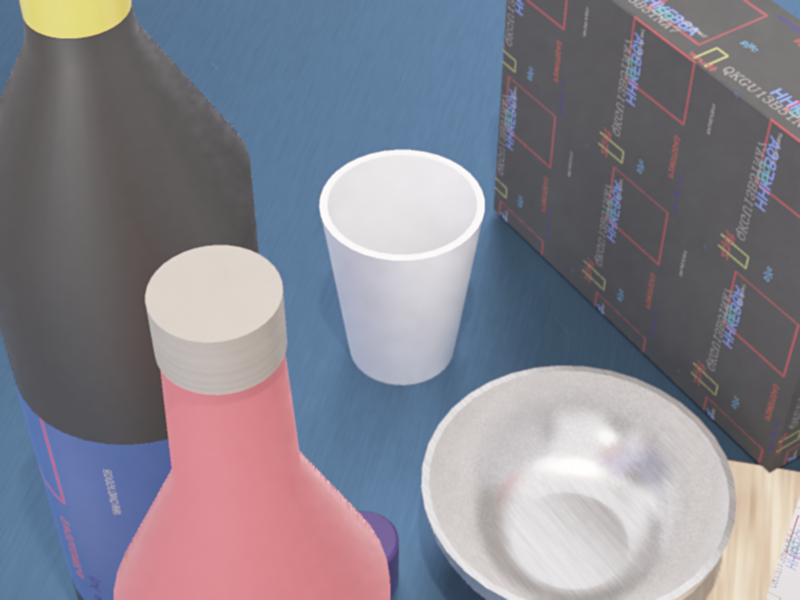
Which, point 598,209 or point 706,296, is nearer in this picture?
point 706,296

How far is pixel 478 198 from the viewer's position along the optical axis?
0.65 metres

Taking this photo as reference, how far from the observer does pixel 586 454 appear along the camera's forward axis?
0.65 meters

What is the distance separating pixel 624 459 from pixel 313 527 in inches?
12.09

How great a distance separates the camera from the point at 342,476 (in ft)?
2.16

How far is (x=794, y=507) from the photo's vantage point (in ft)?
2.11

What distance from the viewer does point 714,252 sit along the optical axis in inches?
24.60

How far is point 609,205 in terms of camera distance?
2.236ft

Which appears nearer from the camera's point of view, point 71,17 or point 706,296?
point 71,17

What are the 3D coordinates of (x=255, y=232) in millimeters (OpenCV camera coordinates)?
(-46, -22, 465)

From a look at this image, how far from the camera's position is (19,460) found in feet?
2.18

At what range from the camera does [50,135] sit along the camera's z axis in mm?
407

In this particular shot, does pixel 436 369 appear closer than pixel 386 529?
No

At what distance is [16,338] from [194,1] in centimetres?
51.1

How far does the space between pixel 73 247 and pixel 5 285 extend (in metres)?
0.03

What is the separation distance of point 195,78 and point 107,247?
0.47m

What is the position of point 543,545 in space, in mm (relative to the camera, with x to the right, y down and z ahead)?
(62, 106, 625)
